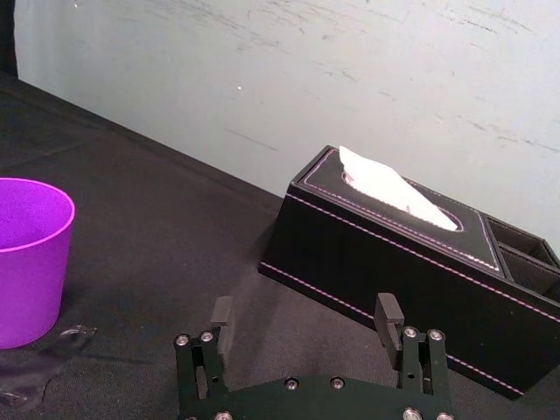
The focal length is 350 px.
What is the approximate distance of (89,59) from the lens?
0.76 m

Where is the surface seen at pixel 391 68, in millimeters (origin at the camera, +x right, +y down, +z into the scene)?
(178, -242, 565)

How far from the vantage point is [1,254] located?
5.94 inches

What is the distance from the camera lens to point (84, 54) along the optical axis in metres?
0.76

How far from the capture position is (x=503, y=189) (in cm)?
58.3

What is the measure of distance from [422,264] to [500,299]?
58mm

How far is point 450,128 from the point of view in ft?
1.87

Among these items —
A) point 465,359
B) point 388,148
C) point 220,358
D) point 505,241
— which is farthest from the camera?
point 388,148

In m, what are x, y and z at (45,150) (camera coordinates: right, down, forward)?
(-0.256, -0.071, 0.369)

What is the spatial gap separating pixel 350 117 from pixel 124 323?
1.683 ft

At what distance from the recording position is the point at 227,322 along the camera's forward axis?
163 millimetres

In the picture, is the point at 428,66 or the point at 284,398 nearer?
the point at 284,398

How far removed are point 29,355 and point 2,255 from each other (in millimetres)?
79

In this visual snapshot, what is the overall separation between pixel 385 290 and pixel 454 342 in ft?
0.23

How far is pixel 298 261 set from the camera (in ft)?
0.96

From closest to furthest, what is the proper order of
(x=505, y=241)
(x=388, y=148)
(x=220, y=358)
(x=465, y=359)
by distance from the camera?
(x=220, y=358), (x=465, y=359), (x=505, y=241), (x=388, y=148)

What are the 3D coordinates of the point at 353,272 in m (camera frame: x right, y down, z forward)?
(0.057, 0.046, 0.278)

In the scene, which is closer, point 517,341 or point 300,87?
point 517,341

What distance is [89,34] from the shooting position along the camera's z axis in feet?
2.40

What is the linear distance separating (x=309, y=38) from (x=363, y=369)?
534 millimetres

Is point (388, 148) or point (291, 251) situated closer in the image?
point (291, 251)

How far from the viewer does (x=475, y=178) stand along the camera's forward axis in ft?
1.93

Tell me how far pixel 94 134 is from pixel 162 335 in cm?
31.2
